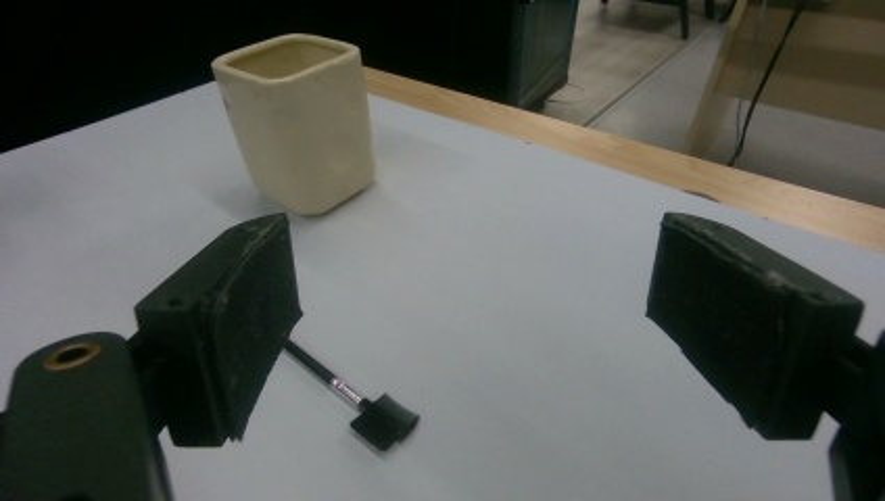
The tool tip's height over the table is 13.0 centimeters.
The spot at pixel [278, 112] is 8.9 centimeters above the table.
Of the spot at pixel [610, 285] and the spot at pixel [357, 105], the spot at pixel [357, 105] is higher.
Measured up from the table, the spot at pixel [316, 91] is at 9.6 centimeters.
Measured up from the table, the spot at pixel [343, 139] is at 5.6 centimeters.
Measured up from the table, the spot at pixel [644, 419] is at 0.0 centimeters.
